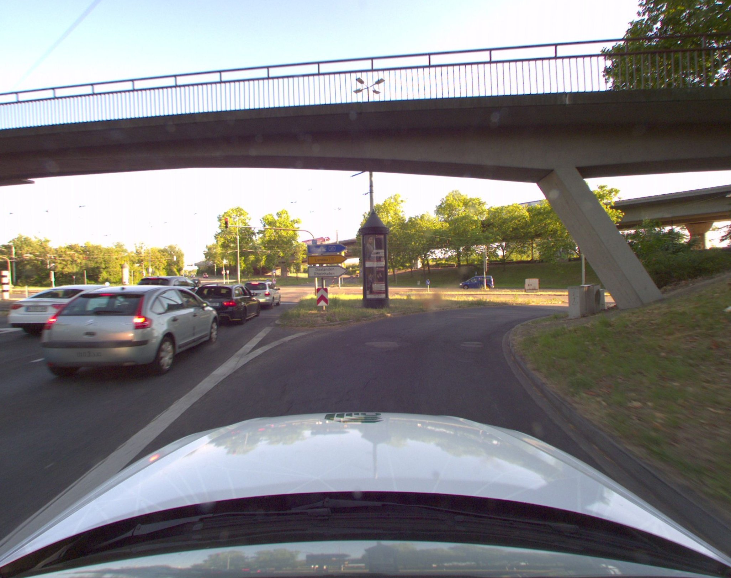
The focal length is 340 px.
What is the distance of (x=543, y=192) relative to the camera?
11.0 metres

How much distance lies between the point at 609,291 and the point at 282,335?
9.89 m

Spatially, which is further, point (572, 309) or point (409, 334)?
point (572, 309)

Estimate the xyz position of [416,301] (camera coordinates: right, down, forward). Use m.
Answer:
(3.35, 0.82, 23.60)

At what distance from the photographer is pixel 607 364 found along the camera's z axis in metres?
5.59

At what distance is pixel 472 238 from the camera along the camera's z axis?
60.0m

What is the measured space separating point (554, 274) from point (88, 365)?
6972cm

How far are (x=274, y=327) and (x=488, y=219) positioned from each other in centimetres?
6951

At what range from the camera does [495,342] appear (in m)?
9.57

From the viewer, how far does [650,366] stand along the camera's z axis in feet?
17.5

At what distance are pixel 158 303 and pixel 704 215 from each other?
86419 millimetres

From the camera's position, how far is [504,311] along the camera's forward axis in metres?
19.6

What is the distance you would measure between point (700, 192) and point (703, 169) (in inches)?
2579

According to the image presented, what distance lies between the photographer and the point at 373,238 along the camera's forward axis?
18.7m

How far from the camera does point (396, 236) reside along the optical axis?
65076 millimetres

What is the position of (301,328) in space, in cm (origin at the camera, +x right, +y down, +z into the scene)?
(-212, 127, 1121)

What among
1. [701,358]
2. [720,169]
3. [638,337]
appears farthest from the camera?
[720,169]

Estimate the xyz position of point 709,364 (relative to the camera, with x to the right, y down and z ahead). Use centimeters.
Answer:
(481, 105, 513)

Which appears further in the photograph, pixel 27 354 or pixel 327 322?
pixel 327 322

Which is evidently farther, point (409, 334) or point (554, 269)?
point (554, 269)

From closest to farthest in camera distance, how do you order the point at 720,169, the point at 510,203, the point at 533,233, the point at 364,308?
the point at 720,169 < the point at 364,308 < the point at 533,233 < the point at 510,203

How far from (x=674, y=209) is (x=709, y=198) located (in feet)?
13.9

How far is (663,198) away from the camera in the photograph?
6051cm
